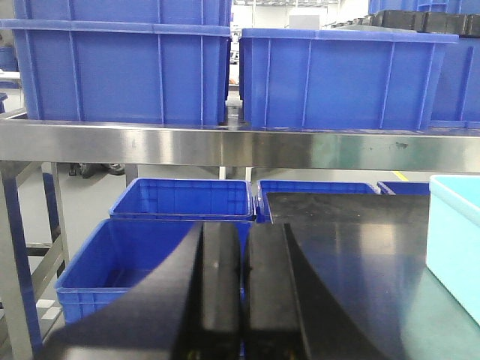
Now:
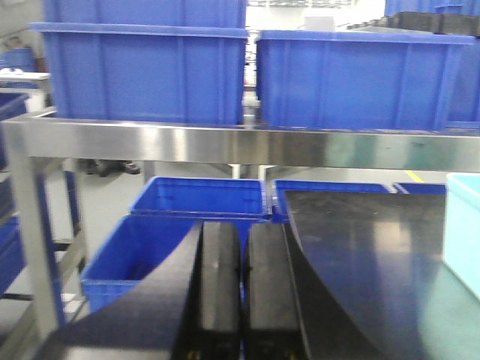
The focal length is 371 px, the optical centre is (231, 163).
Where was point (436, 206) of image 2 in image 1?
[420, 208]
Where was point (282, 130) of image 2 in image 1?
[265, 130]
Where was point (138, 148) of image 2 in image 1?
[115, 150]
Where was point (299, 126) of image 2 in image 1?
[282, 126]
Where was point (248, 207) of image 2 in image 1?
[233, 208]
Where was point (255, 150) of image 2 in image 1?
[239, 152]
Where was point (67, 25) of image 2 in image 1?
[38, 22]
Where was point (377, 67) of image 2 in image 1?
[360, 67]
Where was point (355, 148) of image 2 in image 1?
[339, 149]
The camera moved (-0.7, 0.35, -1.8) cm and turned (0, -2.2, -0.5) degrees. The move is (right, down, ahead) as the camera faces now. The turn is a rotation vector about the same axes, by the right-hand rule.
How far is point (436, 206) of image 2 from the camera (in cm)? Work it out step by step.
Match in image 1: (420, 208)
Lens distortion: small
With the camera's turn undone = (420, 208) rotated by (0, 2.2, 0.5) degrees = (438, 211)
Shift in y = 211 - 206 = 5 px, too small to triangulate
Estimated depth: about 57.6 cm
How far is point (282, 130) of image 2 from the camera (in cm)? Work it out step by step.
Match in image 1: (265, 130)
Lens distortion: small
With the camera's turn undone = (265, 130) rotated by (0, 2.2, 0.5) degrees = (280, 130)
Shift in x = 280 - 282 = -2 px, too small to triangulate
Estimated depth: about 61.2 cm
